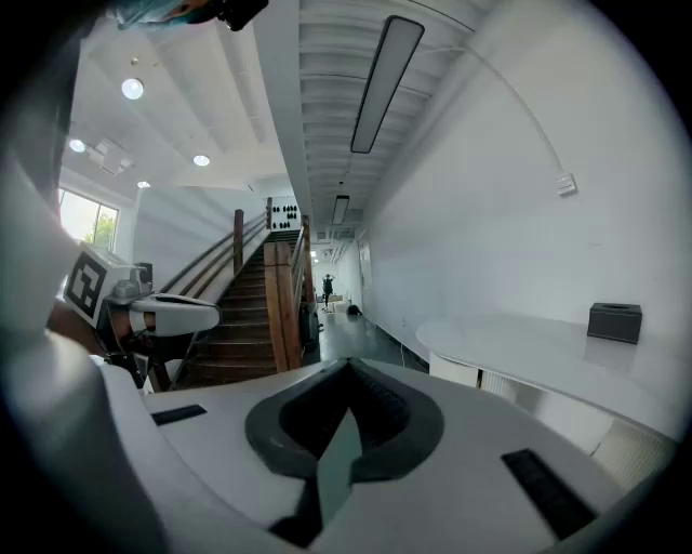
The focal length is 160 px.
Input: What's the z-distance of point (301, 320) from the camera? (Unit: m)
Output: 3.408 m
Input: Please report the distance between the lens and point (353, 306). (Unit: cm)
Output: 652.8 cm
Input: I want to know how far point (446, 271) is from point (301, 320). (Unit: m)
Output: 2.898 m
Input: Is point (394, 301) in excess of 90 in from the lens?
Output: yep
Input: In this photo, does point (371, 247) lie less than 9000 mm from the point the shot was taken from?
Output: yep
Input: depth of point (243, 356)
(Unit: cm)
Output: 276.6 cm
